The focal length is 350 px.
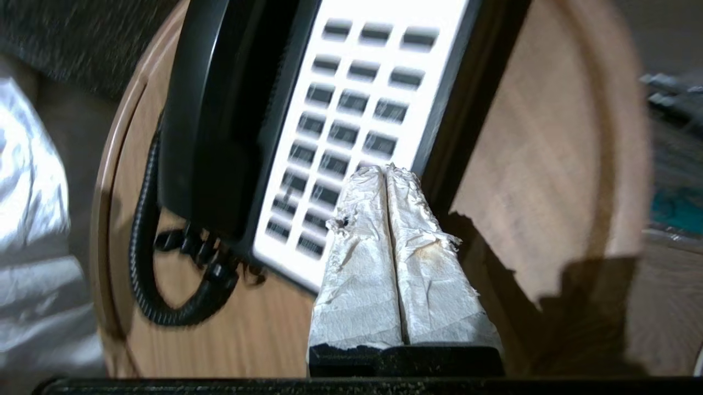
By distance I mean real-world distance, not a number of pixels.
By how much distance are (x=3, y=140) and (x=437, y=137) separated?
0.498m

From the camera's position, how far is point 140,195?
0.918ft

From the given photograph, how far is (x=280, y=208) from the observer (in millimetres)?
183

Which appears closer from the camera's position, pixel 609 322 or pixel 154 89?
pixel 609 322

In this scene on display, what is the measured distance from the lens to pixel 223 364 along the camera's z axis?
0.225 metres

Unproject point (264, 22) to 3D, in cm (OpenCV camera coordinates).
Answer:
(-4.5, -8.9, 17.6)

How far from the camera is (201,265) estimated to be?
213 mm

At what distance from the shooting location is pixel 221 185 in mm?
183

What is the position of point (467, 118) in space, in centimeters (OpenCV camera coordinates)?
(5.8, -4.1, 18.0)

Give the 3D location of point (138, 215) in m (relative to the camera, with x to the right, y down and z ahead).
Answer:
(-0.171, 0.013, 0.278)

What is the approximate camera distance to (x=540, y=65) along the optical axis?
0.171m

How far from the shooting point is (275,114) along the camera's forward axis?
0.188 meters

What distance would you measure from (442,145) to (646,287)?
9.6 cm

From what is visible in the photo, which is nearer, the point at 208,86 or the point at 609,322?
the point at 609,322

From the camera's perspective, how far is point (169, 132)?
177 millimetres

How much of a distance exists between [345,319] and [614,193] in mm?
134

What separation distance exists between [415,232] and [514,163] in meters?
0.100

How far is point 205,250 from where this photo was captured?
20.5 centimetres

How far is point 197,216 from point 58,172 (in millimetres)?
375

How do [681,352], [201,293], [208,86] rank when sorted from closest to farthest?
[681,352], [208,86], [201,293]

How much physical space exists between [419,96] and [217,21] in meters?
0.101

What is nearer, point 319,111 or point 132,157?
point 319,111

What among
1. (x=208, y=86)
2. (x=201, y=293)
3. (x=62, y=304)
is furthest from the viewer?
(x=62, y=304)
